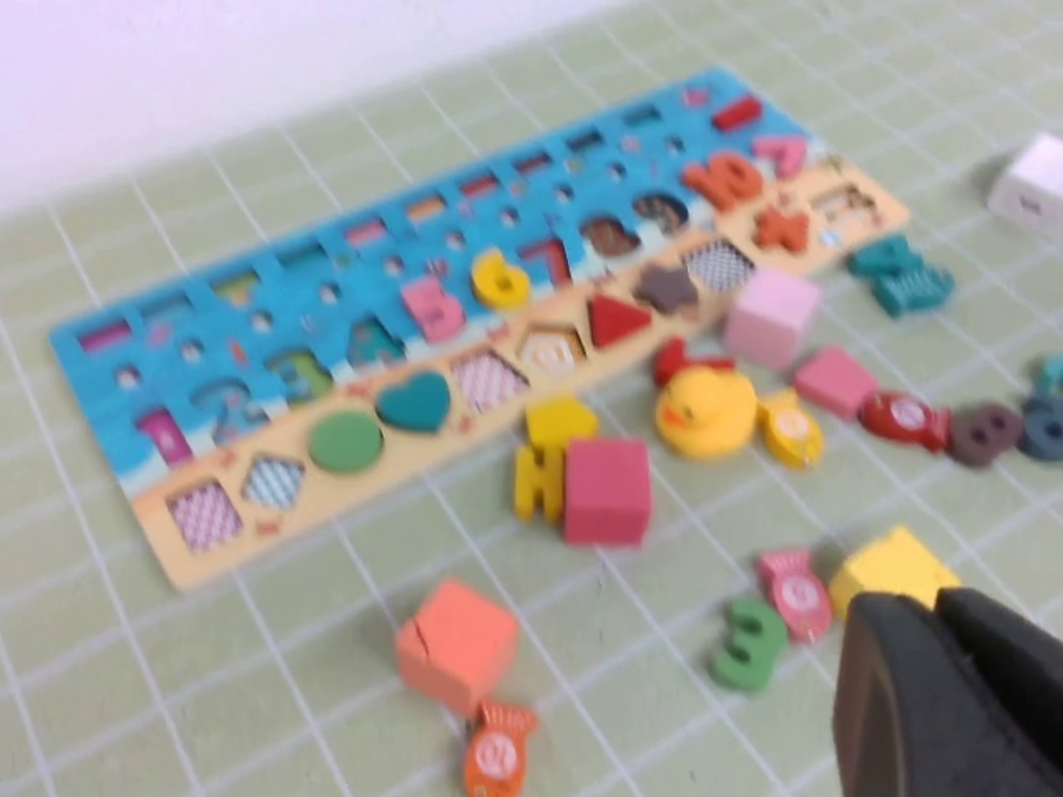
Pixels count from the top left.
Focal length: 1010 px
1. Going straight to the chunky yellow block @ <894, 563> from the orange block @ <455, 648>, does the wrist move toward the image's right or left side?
Right
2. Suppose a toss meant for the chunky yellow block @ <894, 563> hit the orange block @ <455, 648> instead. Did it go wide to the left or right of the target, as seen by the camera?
Left
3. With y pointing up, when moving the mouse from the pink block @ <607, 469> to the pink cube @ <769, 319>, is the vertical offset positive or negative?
Positive
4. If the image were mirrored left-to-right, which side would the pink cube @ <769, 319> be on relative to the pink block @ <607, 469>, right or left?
Left
